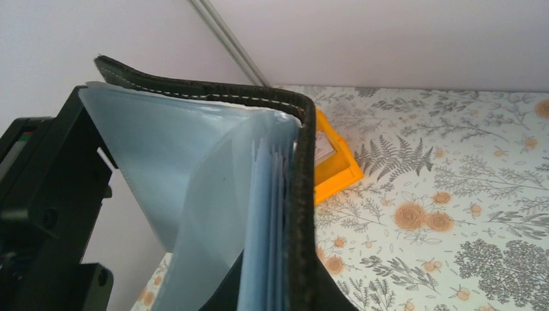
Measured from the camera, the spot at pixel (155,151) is 13.5 cm away.
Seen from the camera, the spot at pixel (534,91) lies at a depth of 44.5 cm.
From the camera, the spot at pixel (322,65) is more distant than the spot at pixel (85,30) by 14.7 cm.
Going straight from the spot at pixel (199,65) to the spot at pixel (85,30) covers 24.2 cm.
